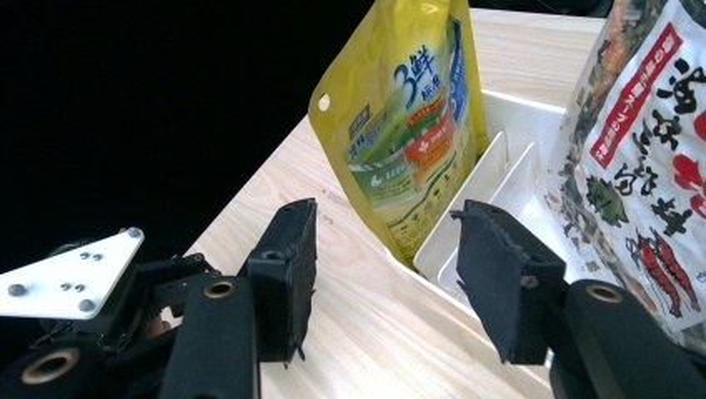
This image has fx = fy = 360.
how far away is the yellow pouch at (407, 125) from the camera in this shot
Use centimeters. Approx. 20.7 centimeters
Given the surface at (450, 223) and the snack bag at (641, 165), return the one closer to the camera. The snack bag at (641, 165)
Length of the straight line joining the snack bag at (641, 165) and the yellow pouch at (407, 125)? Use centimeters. Approx. 11.4 centimeters
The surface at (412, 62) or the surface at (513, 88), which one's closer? The surface at (412, 62)
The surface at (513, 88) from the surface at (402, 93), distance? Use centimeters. Approx. 24.1 centimeters
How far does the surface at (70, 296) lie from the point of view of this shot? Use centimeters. Approx. 20.7 centimeters
